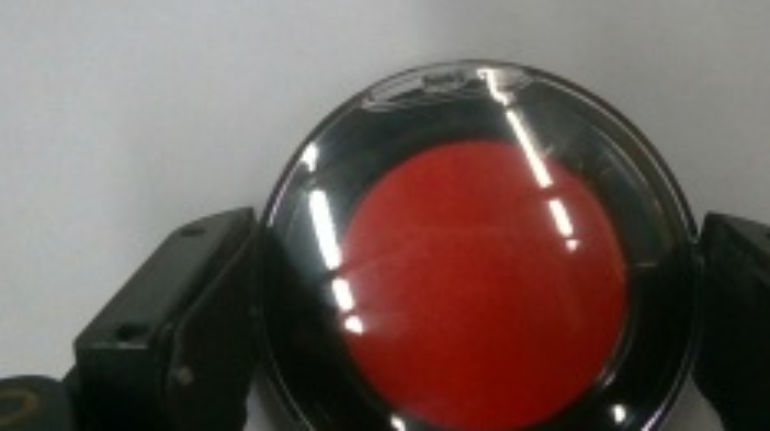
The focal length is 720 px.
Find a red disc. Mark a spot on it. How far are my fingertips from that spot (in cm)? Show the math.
Where the fingertips would meet: at (460, 268), depth ~ 11.2 cm
Red disc: at (478, 284), depth ~ 8.6 cm
Ahead = object depth - fingertip depth = 8.6 - 11.2 = -2.6 cm
Right of the fingertips ~ 0.0 cm
Down from the fingertips ~ 0.0 cm
Straight-line distance = sqrt(ahead**2 + right**2 + down**2) = sqrt((-2.6)**2 + 0.0**2 + 0.0**2) = 2.6 cm
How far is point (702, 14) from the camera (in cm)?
10.9
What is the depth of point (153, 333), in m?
0.063
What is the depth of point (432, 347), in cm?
8.5
